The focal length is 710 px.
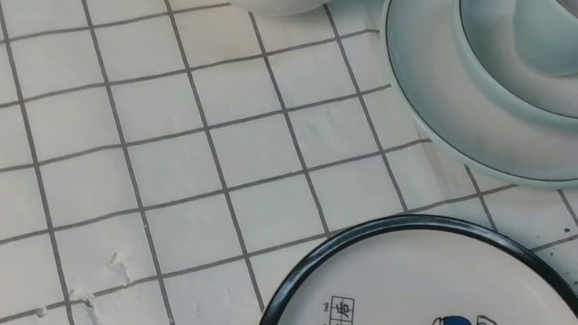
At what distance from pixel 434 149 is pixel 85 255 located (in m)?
0.209

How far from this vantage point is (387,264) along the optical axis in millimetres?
381

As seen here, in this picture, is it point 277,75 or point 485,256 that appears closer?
point 485,256

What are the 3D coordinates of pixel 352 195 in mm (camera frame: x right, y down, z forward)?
(36, 19, 405)

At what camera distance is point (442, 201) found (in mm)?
412

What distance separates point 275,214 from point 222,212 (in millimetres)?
29

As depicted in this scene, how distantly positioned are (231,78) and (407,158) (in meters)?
0.115

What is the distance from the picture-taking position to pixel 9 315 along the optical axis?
350 mm

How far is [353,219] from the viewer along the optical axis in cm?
39.9

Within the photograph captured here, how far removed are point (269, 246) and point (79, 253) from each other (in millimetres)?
100

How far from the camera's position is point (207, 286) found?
0.370 m

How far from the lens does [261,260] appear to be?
381 mm

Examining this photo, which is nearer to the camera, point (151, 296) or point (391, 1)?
point (151, 296)

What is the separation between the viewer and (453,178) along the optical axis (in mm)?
419

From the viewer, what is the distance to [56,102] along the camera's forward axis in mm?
403

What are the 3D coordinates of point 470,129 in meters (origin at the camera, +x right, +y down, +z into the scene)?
(0.107, -0.019, 0.424)

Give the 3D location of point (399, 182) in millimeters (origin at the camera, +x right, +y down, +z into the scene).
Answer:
(64, 12, 413)

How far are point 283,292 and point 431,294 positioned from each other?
0.082 m

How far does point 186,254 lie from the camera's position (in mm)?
376

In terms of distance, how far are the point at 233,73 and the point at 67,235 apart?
136mm

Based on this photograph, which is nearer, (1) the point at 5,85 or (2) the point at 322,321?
(2) the point at 322,321

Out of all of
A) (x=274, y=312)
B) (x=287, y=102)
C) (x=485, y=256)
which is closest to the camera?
(x=274, y=312)

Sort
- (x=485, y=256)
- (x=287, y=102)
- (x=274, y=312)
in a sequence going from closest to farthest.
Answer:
(x=274, y=312) < (x=485, y=256) < (x=287, y=102)
